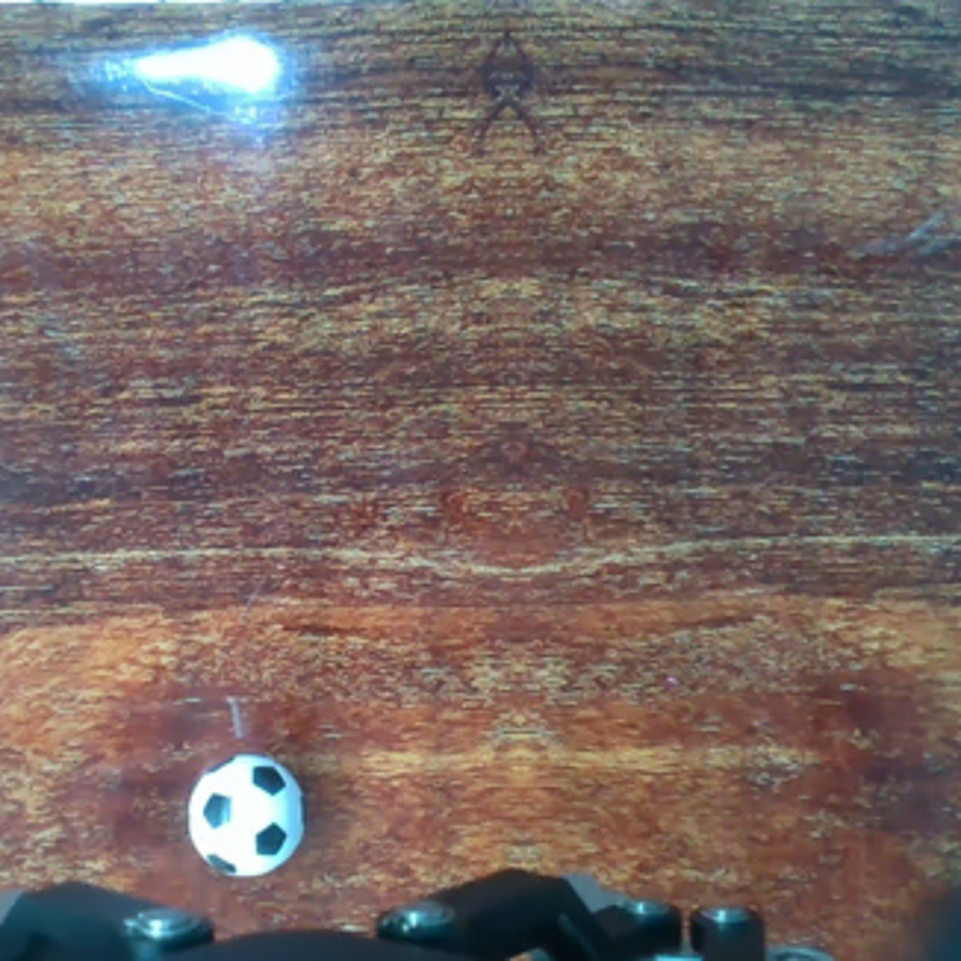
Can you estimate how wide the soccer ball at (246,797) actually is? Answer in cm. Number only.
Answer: 3.3
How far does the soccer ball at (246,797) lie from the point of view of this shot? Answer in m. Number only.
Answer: 0.392
